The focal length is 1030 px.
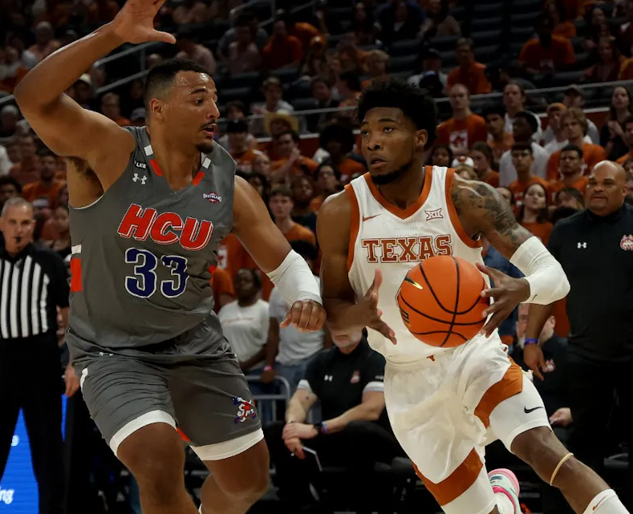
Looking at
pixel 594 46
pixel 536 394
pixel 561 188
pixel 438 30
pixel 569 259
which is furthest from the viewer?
pixel 438 30

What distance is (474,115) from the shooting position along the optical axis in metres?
11.0

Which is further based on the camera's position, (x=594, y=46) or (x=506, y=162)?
(x=594, y=46)

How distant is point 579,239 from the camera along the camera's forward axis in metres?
6.83

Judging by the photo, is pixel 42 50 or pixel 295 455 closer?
pixel 295 455

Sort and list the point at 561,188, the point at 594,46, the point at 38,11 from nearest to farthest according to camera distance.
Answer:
the point at 561,188, the point at 594,46, the point at 38,11

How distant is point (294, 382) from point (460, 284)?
4529 millimetres

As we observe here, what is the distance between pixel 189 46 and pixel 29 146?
10.1ft

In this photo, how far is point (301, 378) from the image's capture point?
845cm

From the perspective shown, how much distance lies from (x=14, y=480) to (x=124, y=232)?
4233 mm

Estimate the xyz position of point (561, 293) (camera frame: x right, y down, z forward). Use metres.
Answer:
(1.08, 0.16, 4.53)

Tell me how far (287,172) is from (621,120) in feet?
11.1

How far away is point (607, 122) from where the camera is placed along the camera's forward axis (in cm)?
1005

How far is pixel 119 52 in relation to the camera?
654 inches

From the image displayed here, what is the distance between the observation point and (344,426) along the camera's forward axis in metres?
7.23

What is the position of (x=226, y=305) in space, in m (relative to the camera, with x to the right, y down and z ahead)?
(-0.80, 0.43, 9.18)

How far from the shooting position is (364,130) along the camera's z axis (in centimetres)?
480

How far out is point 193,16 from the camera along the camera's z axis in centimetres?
1707

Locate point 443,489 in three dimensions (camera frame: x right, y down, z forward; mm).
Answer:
(578, 1061, 4721)

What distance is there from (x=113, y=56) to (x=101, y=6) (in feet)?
11.2

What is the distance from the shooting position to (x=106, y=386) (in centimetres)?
434

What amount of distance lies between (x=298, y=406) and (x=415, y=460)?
2.73 meters

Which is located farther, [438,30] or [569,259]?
[438,30]
